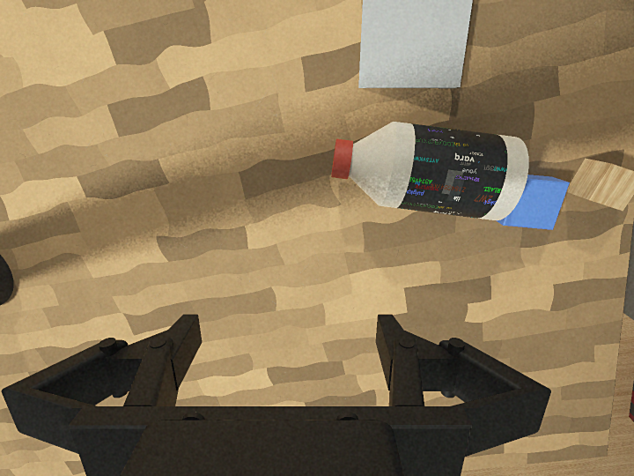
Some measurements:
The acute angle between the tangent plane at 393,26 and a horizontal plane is 10°.
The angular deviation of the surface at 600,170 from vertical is 0°.
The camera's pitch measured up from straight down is 21°.
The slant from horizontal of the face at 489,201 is 23°.
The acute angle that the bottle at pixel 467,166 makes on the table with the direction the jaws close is 7°.
